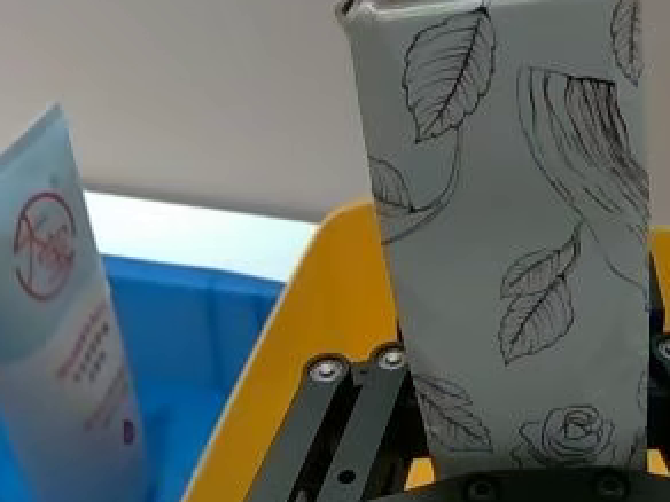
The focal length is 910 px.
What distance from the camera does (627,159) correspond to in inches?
4.29

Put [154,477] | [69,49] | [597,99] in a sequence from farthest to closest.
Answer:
1. [69,49]
2. [154,477]
3. [597,99]

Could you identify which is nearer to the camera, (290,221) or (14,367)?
(14,367)

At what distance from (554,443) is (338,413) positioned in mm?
38

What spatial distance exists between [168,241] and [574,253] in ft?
1.501

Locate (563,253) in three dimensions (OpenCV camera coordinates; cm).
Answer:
(3.0, 0.0, 11.5)

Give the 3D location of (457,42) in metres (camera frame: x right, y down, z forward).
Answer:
(0.014, -0.025, 0.104)

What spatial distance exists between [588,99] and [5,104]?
52.2 centimetres

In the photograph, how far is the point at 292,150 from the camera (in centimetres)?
53.3

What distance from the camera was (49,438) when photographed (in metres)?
0.346

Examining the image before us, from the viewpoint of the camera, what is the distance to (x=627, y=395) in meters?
0.124

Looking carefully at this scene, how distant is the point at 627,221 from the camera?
11.3 cm

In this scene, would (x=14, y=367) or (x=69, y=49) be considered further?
(x=69, y=49)

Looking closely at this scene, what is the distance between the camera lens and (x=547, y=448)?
0.424ft

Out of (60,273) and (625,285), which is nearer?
(625,285)

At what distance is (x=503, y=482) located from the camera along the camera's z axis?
12.1 cm

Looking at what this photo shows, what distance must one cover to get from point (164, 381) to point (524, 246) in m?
0.359

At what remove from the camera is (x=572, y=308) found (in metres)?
0.119

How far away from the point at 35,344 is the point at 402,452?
7.94 inches

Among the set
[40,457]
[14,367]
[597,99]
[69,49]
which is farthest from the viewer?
[69,49]

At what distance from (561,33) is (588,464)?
6.5 centimetres

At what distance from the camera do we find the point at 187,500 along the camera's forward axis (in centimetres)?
26.6

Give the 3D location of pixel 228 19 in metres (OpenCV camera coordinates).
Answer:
(-0.055, -0.124, 0.489)
